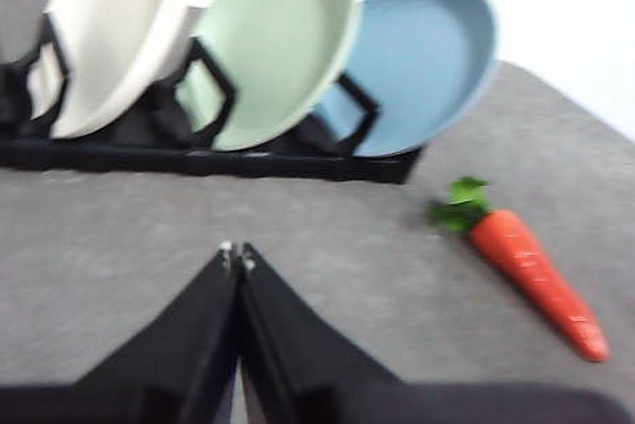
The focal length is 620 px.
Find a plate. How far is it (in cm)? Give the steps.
Position in the image: (424, 54)
Opposite edges: (347, 72), (494, 55)
Size in the image = sqrt((494 - 347)^2 + (72 - 55)^2) = 148 px
Actual size: about 14.4 cm
Depth = focal length * actual size / size in the image = 620 * 14.4 / 148 = 60.3 cm
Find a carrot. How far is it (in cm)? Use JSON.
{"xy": [499, 234], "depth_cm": 52.5}
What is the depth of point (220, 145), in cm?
51.2
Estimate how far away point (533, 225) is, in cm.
62.7
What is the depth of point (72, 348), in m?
0.331
